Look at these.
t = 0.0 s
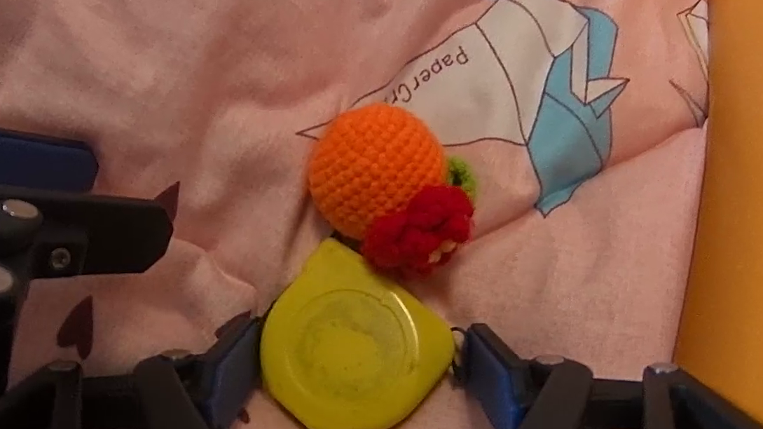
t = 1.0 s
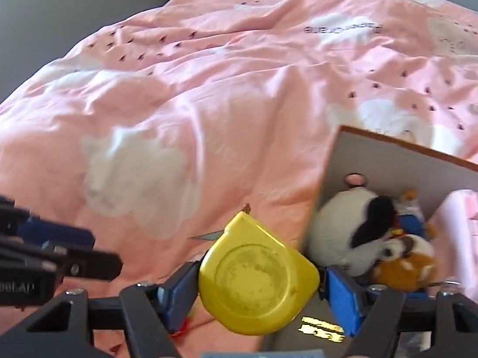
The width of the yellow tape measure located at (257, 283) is 4.5 centimeters.
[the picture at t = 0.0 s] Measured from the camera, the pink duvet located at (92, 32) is 11.7 centimeters away.
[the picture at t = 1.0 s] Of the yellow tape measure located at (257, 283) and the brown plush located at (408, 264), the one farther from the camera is the brown plush.
